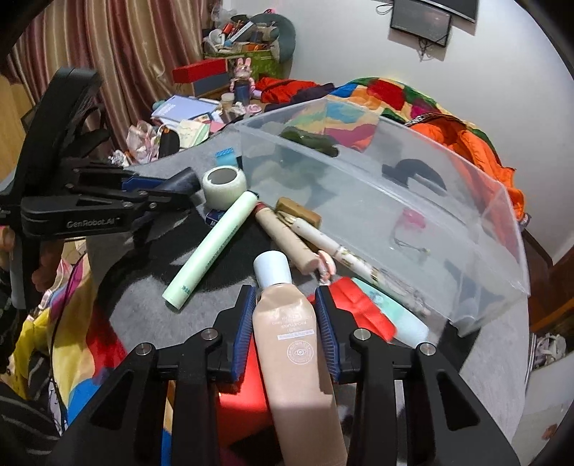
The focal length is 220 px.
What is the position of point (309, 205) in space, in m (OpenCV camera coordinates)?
(0.021, -0.025, 0.171)

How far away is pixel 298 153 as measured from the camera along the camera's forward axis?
0.143m

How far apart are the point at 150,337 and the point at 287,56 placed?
1946 millimetres

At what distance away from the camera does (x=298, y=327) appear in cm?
9.8

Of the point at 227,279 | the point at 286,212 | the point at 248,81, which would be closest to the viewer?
the point at 227,279

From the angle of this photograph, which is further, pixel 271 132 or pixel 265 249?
pixel 271 132

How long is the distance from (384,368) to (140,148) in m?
0.893

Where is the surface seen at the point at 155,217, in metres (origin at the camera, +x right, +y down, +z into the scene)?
(-0.119, -0.019, 0.183)

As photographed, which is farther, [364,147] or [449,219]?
[364,147]

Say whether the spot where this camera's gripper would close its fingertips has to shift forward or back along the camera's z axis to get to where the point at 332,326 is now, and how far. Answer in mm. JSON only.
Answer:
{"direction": "back", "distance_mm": 44}

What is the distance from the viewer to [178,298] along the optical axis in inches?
5.05

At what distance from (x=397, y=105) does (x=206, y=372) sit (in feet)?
2.875

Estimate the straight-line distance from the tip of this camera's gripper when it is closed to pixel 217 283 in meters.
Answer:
0.051

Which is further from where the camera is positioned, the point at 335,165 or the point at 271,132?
the point at 271,132

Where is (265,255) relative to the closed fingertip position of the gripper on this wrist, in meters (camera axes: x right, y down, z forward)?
(-0.011, -0.026, 0.001)

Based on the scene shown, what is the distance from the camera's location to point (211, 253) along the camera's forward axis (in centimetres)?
14.8

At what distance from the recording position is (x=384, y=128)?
0.221 meters

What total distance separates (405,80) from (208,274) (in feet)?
5.801

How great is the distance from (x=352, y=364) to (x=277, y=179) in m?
0.146

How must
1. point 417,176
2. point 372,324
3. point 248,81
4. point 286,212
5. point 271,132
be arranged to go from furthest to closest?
point 248,81, point 417,176, point 271,132, point 286,212, point 372,324

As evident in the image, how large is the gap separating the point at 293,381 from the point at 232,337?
0.035 metres

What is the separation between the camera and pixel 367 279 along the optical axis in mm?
150

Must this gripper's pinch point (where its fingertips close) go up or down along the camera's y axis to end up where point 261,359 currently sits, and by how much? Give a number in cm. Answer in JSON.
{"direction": "down", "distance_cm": 2.0}

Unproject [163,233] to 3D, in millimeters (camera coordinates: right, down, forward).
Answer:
(-104, -3, 174)

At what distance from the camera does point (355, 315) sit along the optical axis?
12.0 cm

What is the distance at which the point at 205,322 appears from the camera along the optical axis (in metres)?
0.130

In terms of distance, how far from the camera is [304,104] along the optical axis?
0.217 metres
